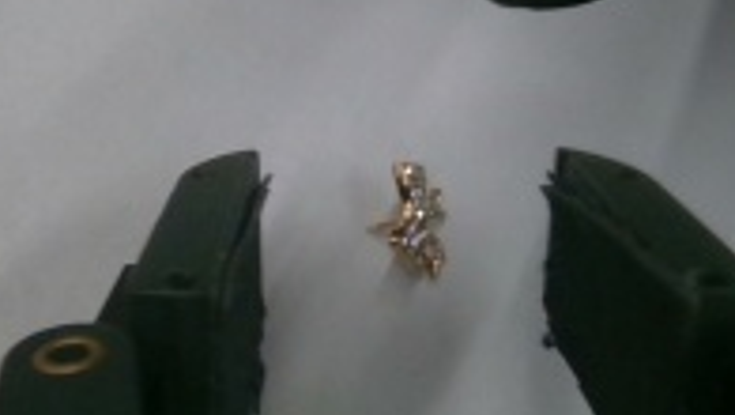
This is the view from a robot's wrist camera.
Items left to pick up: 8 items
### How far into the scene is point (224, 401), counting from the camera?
7.4 cm, roughly.

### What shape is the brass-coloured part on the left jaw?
A ring

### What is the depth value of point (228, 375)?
About 7.6 cm.

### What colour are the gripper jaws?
The gripper jaws are a very dark green, almost black.

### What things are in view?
A small shiny ornament, two gripper jaws, a pale surface

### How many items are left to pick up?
There are 8 items left to pick up.

